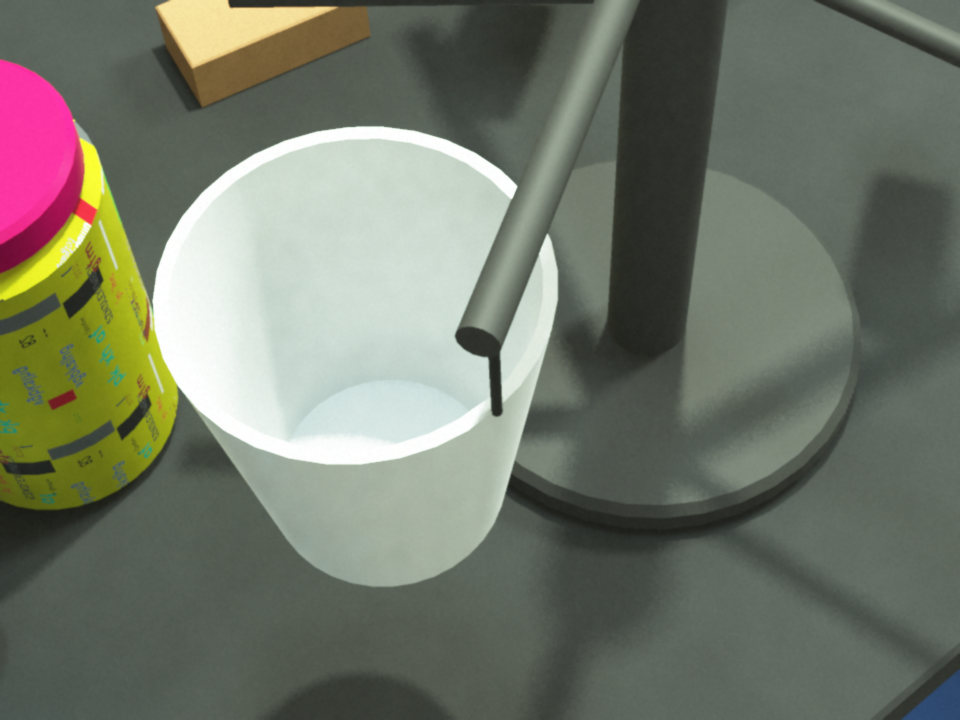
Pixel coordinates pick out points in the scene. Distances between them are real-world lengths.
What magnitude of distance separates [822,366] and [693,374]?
4.2 cm

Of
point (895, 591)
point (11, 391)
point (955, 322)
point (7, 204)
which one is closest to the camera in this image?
point (7, 204)

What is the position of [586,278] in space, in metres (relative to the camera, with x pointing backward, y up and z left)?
(-0.582, 0.027, -0.036)

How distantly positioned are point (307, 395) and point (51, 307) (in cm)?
8.3

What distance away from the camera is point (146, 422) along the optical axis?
54.4 centimetres

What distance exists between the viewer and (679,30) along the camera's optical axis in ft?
1.42

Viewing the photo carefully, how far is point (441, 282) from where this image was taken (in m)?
0.41

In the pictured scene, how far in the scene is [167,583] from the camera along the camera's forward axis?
54.4cm

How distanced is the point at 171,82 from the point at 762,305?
0.789 ft

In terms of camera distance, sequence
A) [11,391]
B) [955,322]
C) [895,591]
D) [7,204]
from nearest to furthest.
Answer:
1. [7,204]
2. [11,391]
3. [895,591]
4. [955,322]

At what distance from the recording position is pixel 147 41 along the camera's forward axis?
663 mm

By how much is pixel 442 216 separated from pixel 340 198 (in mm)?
24

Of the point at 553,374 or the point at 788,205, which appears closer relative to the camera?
the point at 553,374

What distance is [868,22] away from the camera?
40.0 cm

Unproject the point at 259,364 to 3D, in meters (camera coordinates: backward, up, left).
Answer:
(-0.412, -0.001, 0.053)

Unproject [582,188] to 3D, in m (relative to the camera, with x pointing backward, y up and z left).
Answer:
(-0.602, 0.060, -0.036)

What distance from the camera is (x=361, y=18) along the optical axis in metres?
0.65

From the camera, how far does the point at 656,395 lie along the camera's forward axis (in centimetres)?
55.8

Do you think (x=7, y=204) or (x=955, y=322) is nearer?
(x=7, y=204)

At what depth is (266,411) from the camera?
420mm

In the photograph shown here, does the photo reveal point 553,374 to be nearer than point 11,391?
No

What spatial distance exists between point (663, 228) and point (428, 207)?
0.427 feet

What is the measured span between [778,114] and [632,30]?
204 millimetres
